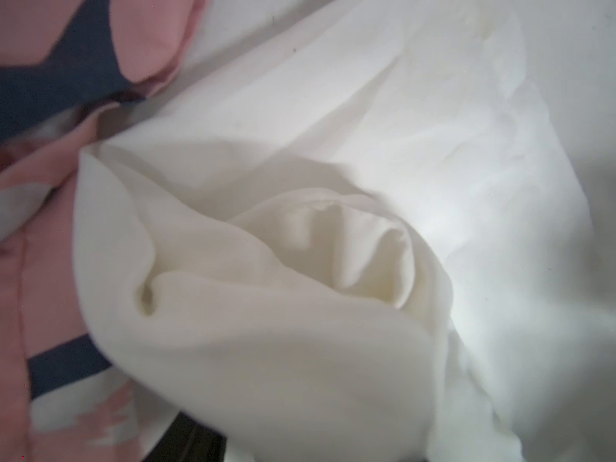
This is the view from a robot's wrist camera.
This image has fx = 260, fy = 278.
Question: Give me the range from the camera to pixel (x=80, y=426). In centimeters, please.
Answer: About 6.7 centimeters.

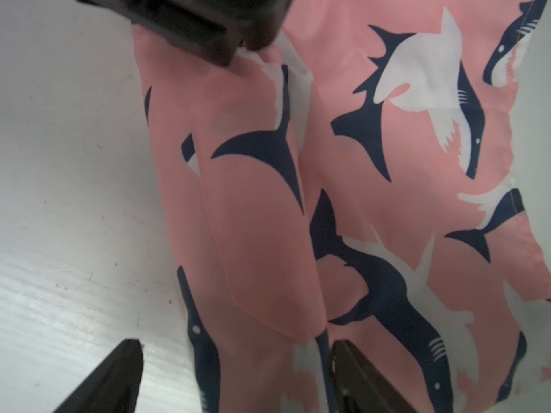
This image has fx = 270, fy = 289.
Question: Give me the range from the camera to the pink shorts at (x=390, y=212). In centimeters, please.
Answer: About 19.6 centimeters.

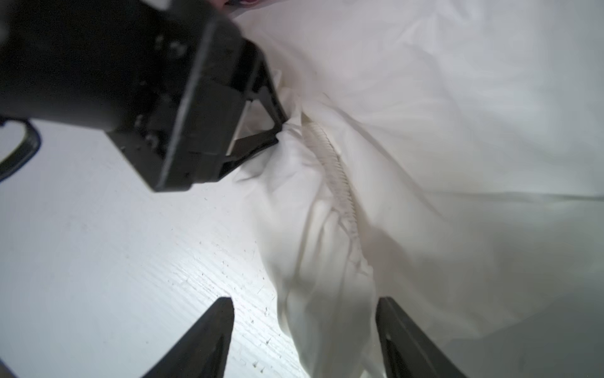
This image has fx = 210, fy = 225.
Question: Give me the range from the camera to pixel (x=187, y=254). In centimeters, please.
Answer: About 17.1 centimeters.

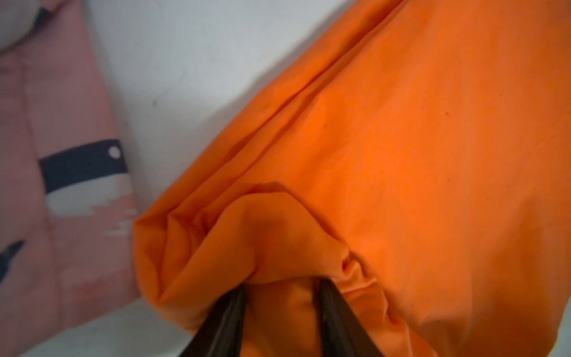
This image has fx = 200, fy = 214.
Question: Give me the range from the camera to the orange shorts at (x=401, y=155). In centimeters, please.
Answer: About 11.4 centimeters.

